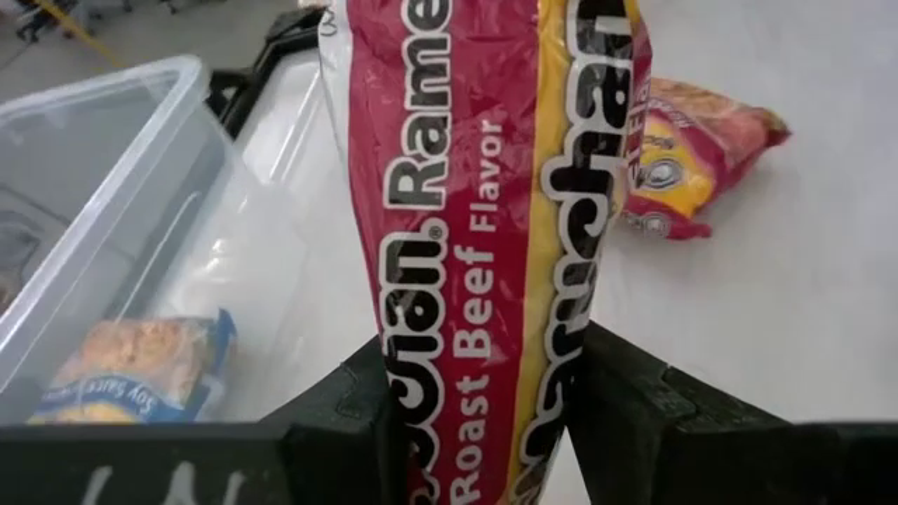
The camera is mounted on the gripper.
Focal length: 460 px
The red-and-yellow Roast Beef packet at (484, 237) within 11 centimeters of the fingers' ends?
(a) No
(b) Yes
b
